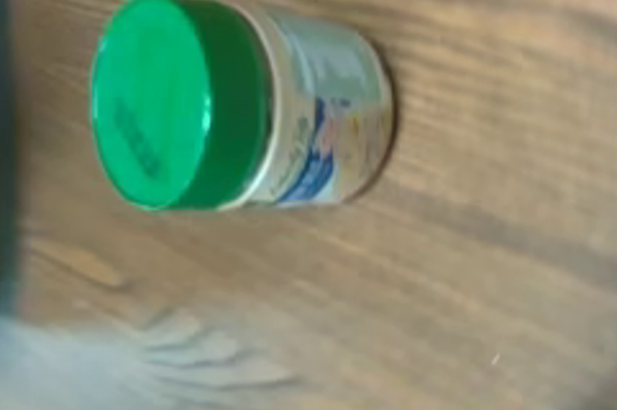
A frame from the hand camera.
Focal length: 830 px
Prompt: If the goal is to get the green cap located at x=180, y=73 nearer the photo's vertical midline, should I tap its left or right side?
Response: Left.

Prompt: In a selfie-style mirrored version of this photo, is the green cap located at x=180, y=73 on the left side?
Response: No.

